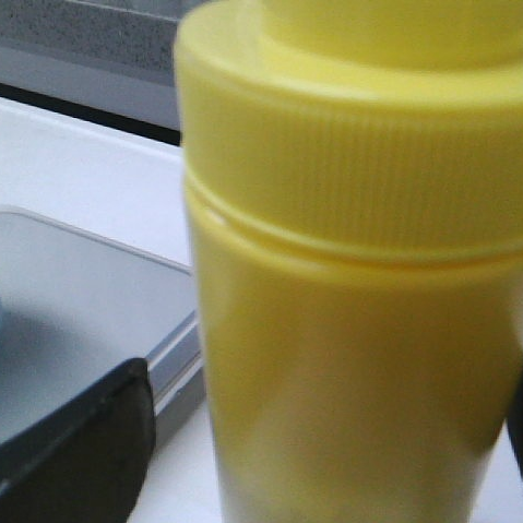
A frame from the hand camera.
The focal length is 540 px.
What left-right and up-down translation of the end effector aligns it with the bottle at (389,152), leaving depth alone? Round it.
0 centimetres right, then 6 centimetres up
